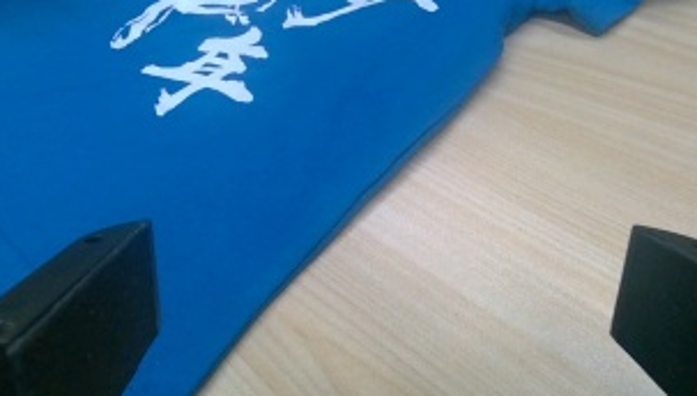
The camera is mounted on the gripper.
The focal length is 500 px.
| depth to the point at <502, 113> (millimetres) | 192 |
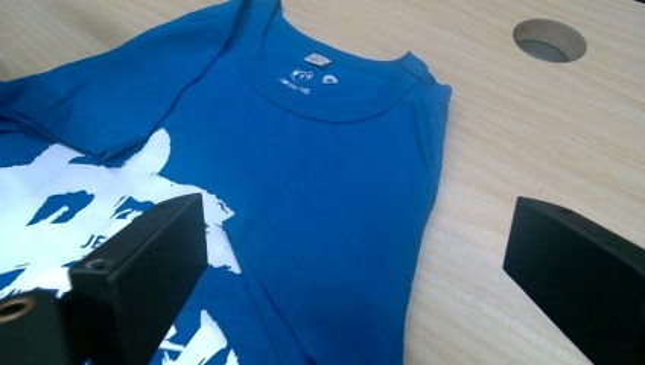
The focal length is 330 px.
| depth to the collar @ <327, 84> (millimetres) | 215 |
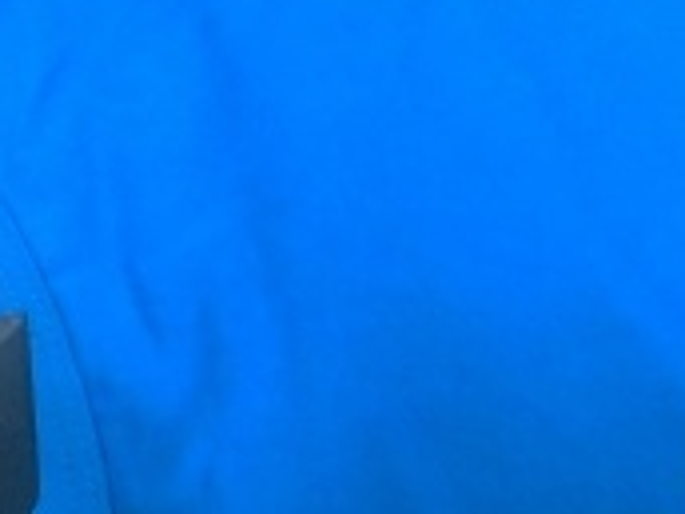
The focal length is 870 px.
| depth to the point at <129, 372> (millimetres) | 151 |
